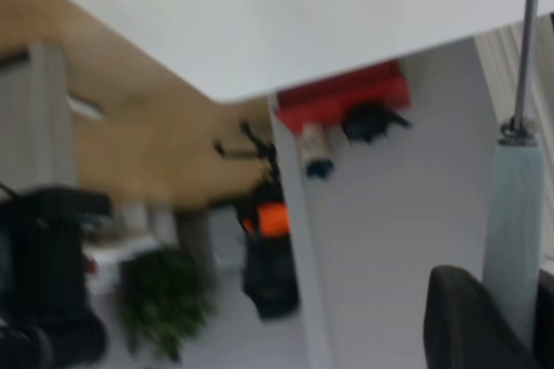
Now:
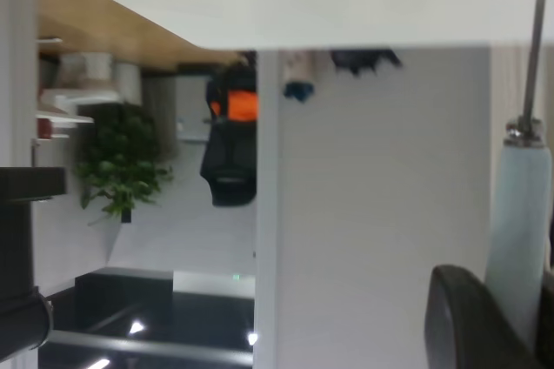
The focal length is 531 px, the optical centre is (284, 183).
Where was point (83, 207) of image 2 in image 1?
[133, 356]
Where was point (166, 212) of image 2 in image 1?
[215, 348]
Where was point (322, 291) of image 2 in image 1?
[384, 366]
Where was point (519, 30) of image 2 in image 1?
[487, 8]
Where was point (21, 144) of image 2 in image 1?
hidden
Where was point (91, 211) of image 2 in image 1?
[141, 360]
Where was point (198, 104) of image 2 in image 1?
[232, 233]
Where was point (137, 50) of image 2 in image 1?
[168, 191]
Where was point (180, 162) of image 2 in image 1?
[222, 293]
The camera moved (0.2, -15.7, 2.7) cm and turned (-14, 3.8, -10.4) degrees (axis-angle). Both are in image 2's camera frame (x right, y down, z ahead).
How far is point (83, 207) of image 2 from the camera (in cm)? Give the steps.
Match in image 1: (133, 356)
Lens distortion: small
Without the rotation = (133, 356) rotated by (14, -3.8, 10.4) degrees = (84, 191)
Shift in y = 191 - 207 = -16 px
Pixels from centre = 191 - 183 = 8 px
Depth = (focal length * move down - pixels from centre * move ahead) / shift = (531 * (-15.7) - 8 * 2.7) / (-16) = (-8336.7 - 21.6) / (-16) = -8358.3 / (-16) = 522.4 cm
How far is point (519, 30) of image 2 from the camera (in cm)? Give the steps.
Match in image 1: (487, 8)
Lens distortion: small
Without the rotation = (487, 8) rotated by (14, -3.8, 10.4) degrees = (510, -102)
Shift in y = -102 - 30 = -132 px
Pixels from centre = -102 - 183 = -285 px
Depth = (focal length * move down - pixels from centre * move ahead) / shift = (531 * (-15.7) - (-285) * 2.7) / (-132) = (-8336.7 - (-769.5)) / (-132) = -7567.2 / (-132) = 57.3 cm
